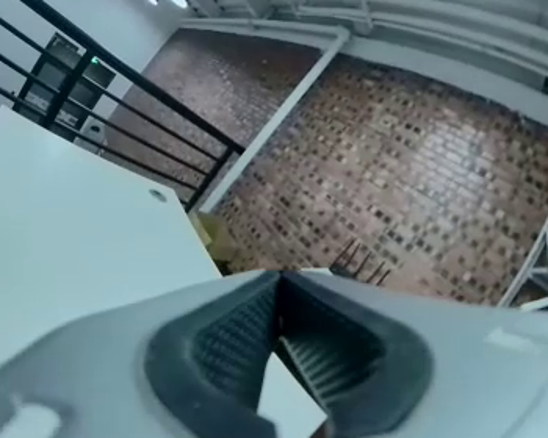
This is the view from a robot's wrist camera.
Tell me the distance from the viewpoint to the point at <202, 80>. (in metres)
=> 2.72 metres
Using depth, how far is the point at <57, 243> from the point at <202, 80>, in metres?
=> 3.16 metres
Please give distance of the point at <282, 17> from the point at <342, 147>. (in metres)
=> 2.19 metres
Between the point at <295, 89> and the point at <282, 17>, which is at greater depth?
=> The point at <282, 17>
Is the point at <104, 32> more than 5.7 metres from where the picture was taken? Reply YES or NO.
=> NO
Identify whichever of the point at <342, 147> and the point at <227, 147> lies farther from the camera.
=> The point at <227, 147>
